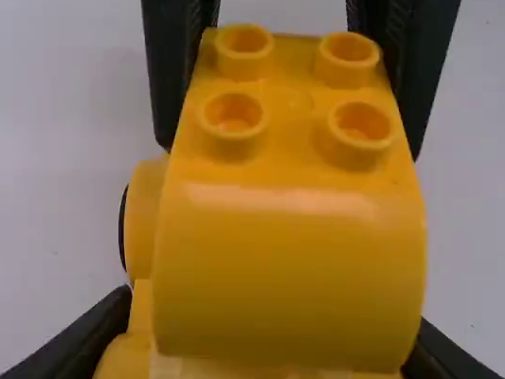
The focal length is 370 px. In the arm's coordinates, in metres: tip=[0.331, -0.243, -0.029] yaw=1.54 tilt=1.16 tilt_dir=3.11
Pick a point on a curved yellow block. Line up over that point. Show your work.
Curved yellow block: pixel (286, 272)
Spot straight below the gripper: (249, 305)
Offset right in the picture ≈ 0.005 m
Offset up in the picture ≈ -0.014 m, after correcting for the viewing angle (in raw pixels, the point is above the landing spot)
Picture right, in the arm's axes = (cos(yaw), sin(yaw)) = (cos(1.54), sin(1.54)) = (0.031, 1.000)
Picture up, in the arm's axes = (-sin(yaw), cos(yaw)) = (-1.000, 0.031)
Move = offset right × picture right + offset up × picture up = 0.005 × (0.031, 1.000) + (-0.014) × (-1.000, 0.031) = (0.014, 0.005) m
Goal = tip + move = (0.331, -0.243) + (0.014, 0.005) = (0.345, -0.238) m
Length of the move = √(0.014² + 0.005²) = 0.015 m
Lined up to begin with (within 0.02 m)? 0.015 < 0.02, so yes
